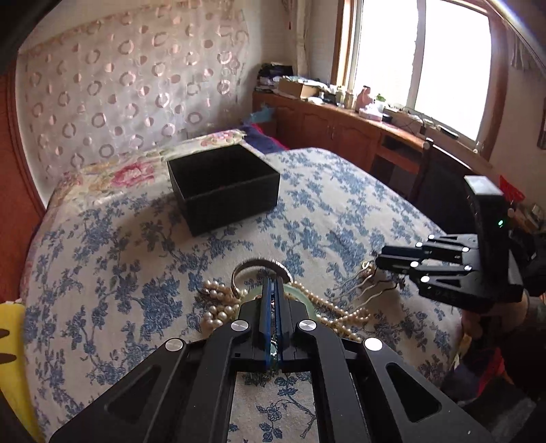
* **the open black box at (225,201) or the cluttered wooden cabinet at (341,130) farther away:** cluttered wooden cabinet
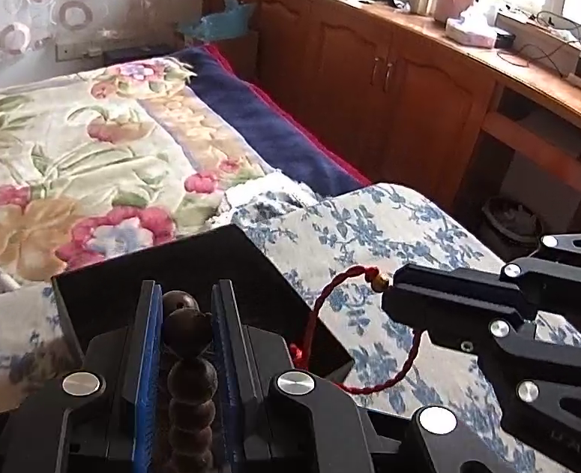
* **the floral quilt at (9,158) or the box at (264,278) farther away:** floral quilt
